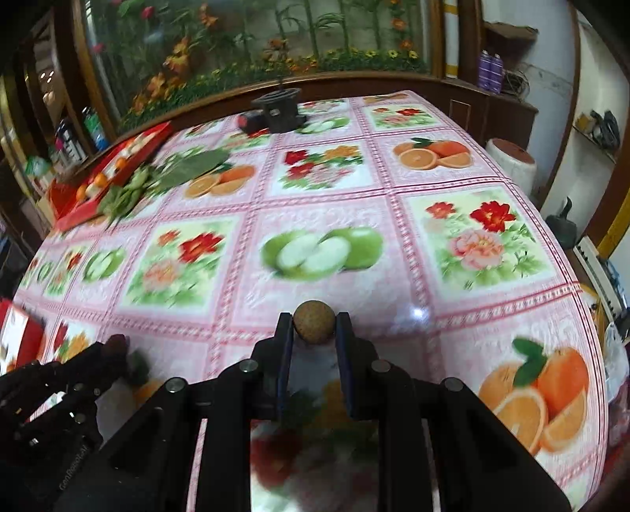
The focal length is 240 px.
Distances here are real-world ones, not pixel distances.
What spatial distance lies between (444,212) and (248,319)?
0.16 m

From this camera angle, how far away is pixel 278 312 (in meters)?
0.14

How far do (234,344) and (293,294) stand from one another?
47 mm

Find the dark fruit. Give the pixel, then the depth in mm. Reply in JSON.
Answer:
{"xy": [118, 342], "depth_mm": 121}

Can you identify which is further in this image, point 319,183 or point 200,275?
point 319,183

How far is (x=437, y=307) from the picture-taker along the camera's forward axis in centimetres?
12.3

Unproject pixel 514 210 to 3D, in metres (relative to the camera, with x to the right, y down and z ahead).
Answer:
(0.167, -0.041, 0.146)

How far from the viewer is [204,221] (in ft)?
0.69

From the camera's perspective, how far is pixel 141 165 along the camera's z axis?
13.42 inches

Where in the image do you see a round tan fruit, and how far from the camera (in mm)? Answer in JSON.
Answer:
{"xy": [315, 322], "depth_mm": 109}

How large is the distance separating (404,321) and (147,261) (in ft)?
0.70

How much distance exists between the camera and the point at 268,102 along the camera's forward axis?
289mm

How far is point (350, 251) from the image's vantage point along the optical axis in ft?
0.53

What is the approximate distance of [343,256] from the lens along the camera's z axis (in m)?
0.16

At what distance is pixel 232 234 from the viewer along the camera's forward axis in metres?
0.19

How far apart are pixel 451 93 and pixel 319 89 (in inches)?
24.81

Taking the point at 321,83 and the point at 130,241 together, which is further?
the point at 321,83

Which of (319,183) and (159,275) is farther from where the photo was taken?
(319,183)

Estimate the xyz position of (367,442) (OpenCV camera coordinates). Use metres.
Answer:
(0.026, 0.085, 0.087)
